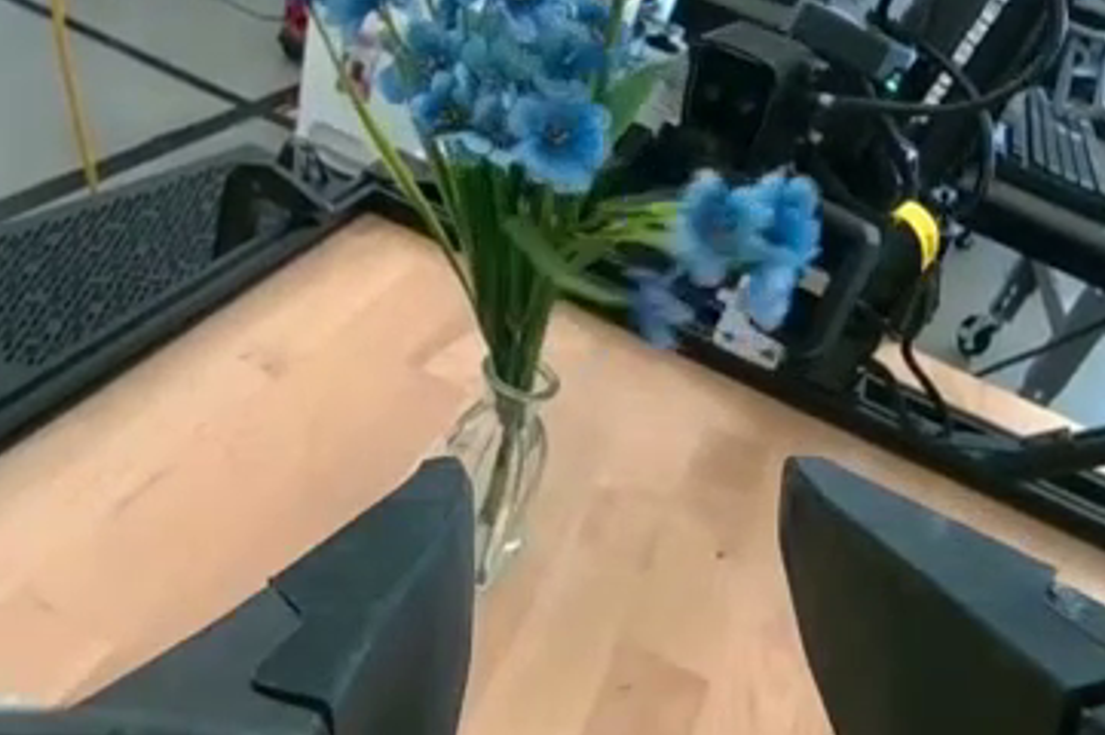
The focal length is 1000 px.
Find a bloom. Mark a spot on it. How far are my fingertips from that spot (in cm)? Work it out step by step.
Where the fingertips would meet: pixel (629, 520), depth ~ 11.0 cm
Bloom: pixel (561, 124), depth ~ 33.5 cm
Forward = object depth - fingertip depth = 33.5 - 11.0 = 22.5 cm
Right of the fingertips ~ -0.2 cm
Down from the fingertips ~ -9.4 cm
Total distance = sqrt(forward**2 + right**2 + down**2) = sqrt(22.5**2 + (-0.2)**2 + (-9.4)**2) = 24.4 cm
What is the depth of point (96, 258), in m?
1.10
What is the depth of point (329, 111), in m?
2.63
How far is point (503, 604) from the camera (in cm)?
50.0
